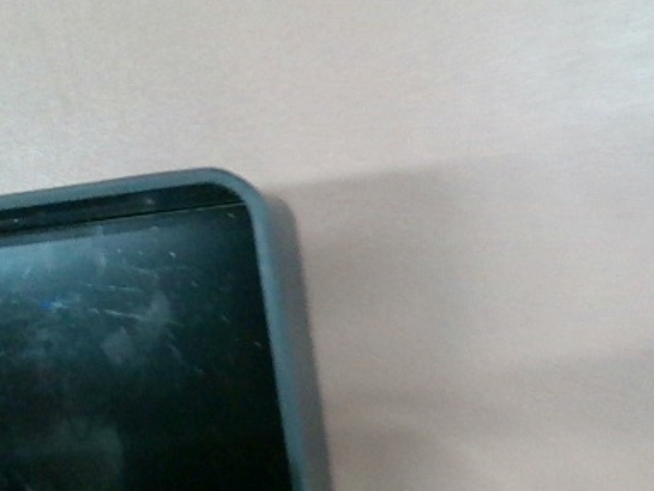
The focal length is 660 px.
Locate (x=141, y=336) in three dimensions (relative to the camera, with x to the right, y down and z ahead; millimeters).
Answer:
(-69, 34, 248)

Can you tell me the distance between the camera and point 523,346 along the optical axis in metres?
0.253

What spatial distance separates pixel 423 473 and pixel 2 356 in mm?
171

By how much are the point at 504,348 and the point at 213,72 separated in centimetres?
15.1

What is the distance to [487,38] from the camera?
243 millimetres

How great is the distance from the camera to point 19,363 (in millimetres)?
255

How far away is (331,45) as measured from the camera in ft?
0.813

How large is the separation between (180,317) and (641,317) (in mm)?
175

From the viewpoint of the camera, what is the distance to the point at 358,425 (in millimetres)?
262

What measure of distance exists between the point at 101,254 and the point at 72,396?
2.26 inches

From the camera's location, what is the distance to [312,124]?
25.1 centimetres

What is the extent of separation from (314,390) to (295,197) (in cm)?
7.6

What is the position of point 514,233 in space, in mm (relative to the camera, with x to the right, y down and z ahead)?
(71, -4, 249)

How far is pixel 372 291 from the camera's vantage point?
256 millimetres

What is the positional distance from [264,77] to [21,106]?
92 mm

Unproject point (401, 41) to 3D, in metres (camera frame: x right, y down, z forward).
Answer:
(0.027, -0.073, 0.245)

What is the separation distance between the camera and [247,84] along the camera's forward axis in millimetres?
252

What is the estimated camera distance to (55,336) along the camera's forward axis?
252 mm
